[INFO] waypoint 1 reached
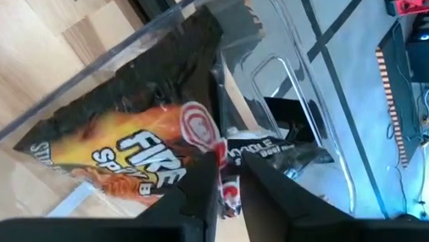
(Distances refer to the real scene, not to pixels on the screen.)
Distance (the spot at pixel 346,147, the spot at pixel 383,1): 1.2 m.
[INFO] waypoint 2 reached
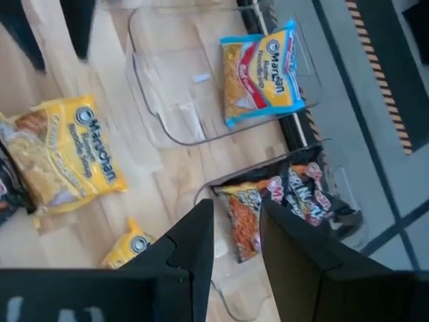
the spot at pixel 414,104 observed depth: 2.1 m.
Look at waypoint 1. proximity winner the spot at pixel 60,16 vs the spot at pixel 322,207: The spot at pixel 322,207.
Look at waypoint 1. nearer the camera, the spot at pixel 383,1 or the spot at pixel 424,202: The spot at pixel 383,1.
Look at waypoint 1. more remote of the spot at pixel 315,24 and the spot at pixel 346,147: The spot at pixel 346,147.
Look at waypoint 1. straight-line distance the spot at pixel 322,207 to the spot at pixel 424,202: 4.4 m.
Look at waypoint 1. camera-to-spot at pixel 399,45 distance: 2.5 m.
